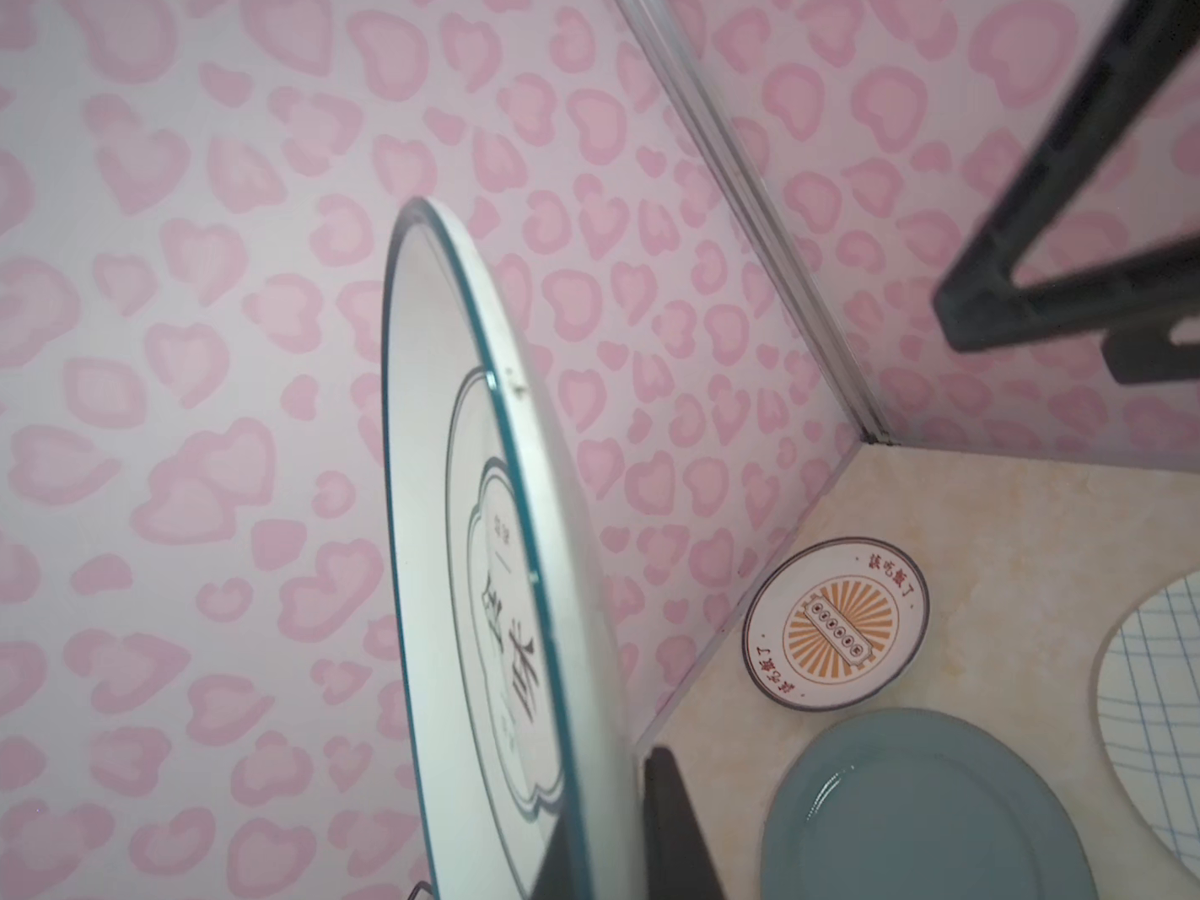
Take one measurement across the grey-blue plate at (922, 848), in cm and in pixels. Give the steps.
Physical span ~ 21.9 cm
Opposite edges: (763, 835), (1077, 835)
Span in pixels = 1077 - 763 = 314 px
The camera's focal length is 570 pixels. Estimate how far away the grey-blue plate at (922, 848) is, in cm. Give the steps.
Depth = focal length * physical span / span in pixels = 570 * 21.9 / 314 = 39.8 cm
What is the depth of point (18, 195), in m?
0.420
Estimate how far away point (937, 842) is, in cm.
41.4
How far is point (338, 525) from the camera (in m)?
0.529
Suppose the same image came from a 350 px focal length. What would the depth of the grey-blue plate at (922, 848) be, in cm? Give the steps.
Depth = focal length * physical span / span in pixels = 350 * 21.9 / 314 = 24.4 cm
